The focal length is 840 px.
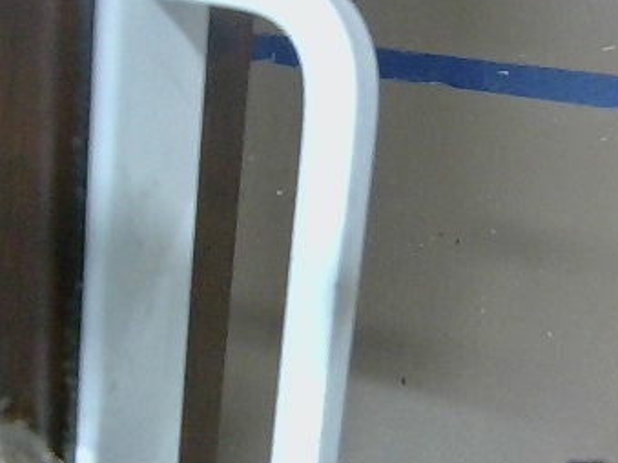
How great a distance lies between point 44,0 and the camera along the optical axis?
118 mm

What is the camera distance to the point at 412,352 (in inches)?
11.32

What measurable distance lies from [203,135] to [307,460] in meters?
0.059

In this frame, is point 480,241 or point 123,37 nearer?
point 123,37

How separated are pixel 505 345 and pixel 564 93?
3.29 inches

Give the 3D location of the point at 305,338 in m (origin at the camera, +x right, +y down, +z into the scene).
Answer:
(0.000, 0.016, 0.125)

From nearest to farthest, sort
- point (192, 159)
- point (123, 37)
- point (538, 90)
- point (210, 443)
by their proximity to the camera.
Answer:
point (123, 37) → point (192, 159) → point (210, 443) → point (538, 90)

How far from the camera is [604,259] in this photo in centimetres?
25.5

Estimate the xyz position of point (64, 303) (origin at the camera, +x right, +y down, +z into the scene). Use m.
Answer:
(-0.037, 0.011, 0.131)

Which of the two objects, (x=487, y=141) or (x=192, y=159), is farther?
(x=487, y=141)

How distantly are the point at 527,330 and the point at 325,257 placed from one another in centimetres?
16.6

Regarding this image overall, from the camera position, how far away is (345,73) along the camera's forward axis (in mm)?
115

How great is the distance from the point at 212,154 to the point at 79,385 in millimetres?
47

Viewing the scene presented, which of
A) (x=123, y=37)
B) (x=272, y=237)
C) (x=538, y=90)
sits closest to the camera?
(x=123, y=37)

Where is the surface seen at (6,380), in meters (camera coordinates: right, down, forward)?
(-0.043, 0.021, 0.124)

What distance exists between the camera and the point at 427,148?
27.0 centimetres

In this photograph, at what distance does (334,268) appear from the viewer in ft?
0.399

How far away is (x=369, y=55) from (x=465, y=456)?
0.663 feet

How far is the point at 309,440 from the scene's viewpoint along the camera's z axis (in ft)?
0.422

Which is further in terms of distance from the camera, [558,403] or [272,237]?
[272,237]

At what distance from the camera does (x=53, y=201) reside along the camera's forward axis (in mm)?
126

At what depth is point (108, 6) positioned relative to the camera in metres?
0.124

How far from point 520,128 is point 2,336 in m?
0.179
